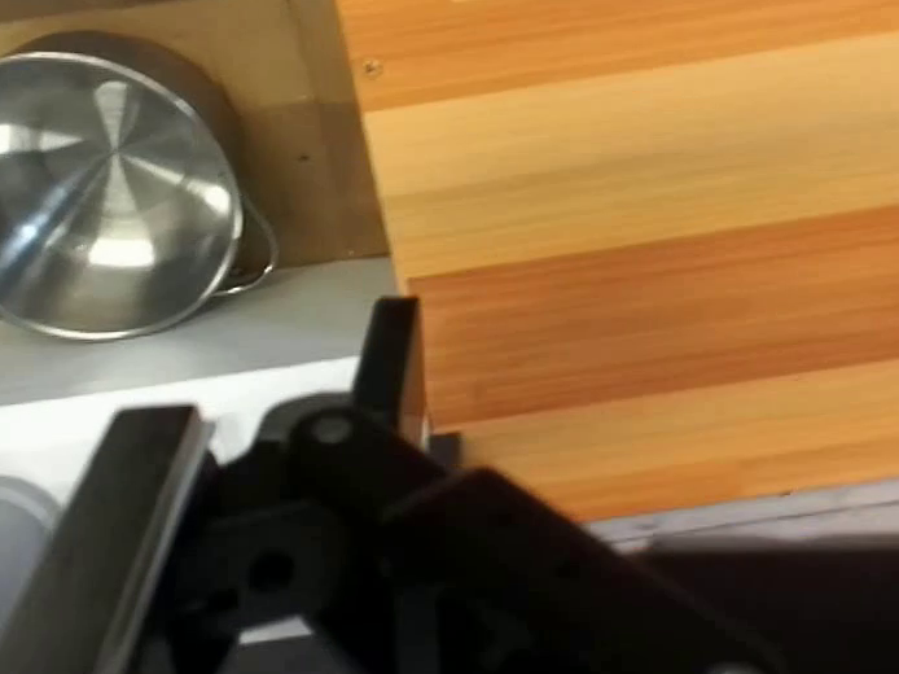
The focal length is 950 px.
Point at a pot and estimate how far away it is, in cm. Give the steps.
Pixel: (82, 210)
Edge pixels: (25, 46), (122, 336)
Span in the image = sqrt((122 - 25)**2 + (336 - 46)**2) = 306 px
True span ~ 11.8 cm
Distance = focal length * true span / span in the image = 950 * 11.8 / 306 = 36.6 cm
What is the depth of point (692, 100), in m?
0.31
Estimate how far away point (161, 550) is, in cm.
9.0
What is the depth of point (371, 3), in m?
0.30
